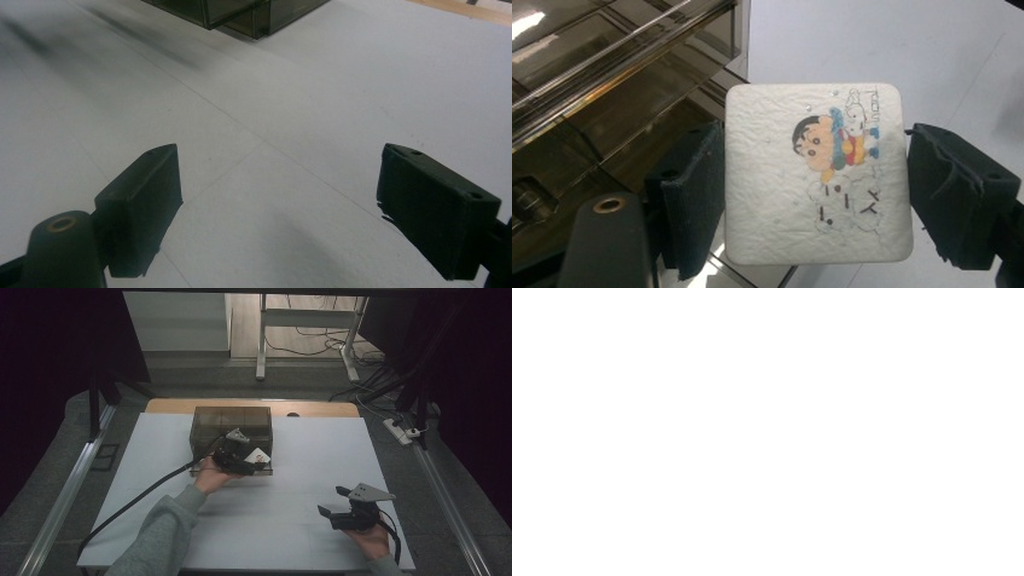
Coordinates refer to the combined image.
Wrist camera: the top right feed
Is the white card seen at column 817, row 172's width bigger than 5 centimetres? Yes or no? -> yes
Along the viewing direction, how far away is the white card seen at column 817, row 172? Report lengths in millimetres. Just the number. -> 108
